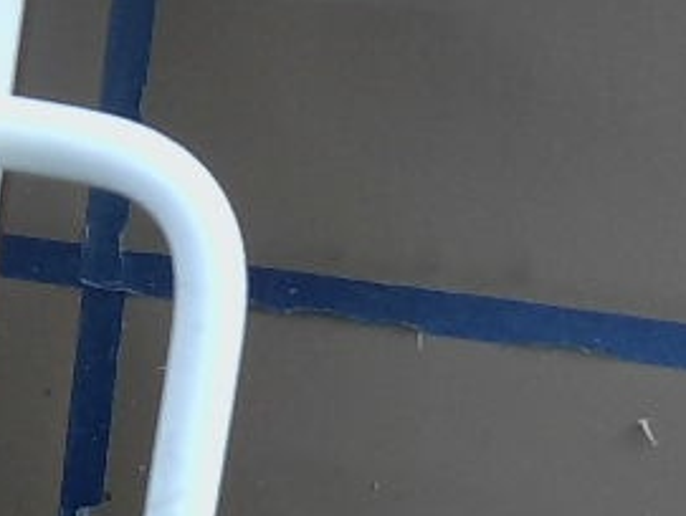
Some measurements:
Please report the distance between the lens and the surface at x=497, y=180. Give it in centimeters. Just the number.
27

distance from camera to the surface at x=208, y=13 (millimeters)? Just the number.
269

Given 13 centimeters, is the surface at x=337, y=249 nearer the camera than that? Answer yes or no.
No

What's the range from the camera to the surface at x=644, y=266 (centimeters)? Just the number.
27

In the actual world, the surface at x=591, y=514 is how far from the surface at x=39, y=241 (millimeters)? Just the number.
140

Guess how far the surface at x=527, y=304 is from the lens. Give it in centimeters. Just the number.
27

